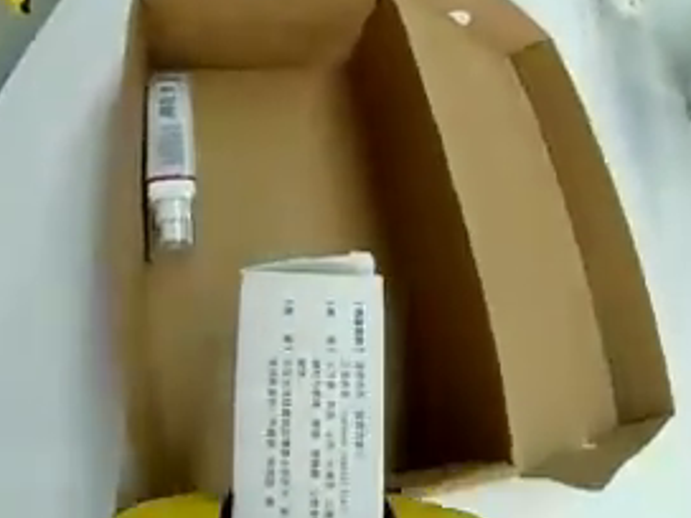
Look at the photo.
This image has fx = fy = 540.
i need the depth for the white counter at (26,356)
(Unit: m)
The distance from the camera to the white counter at (26,356) is 0.256 m.
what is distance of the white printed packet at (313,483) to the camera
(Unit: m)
The white printed packet at (313,483) has a depth from the camera of 0.089 m.
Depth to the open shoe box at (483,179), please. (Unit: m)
The open shoe box at (483,179) appears at a camera distance of 0.282 m.
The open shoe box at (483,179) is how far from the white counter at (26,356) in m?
The actual distance between the white counter at (26,356) and the open shoe box at (483,179) is close to 0.271 m.
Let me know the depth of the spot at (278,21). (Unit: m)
The spot at (278,21) sits 0.316 m from the camera.
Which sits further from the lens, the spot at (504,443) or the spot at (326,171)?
Comparing how far the spot at (326,171) and the spot at (504,443) are from the camera, the farther is the spot at (326,171).
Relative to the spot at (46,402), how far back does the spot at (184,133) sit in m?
The additional distance from the camera to the spot at (184,133), beyond the spot at (46,402), is 0.046 m.
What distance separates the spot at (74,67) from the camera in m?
The depth at the spot at (74,67) is 0.331 m.
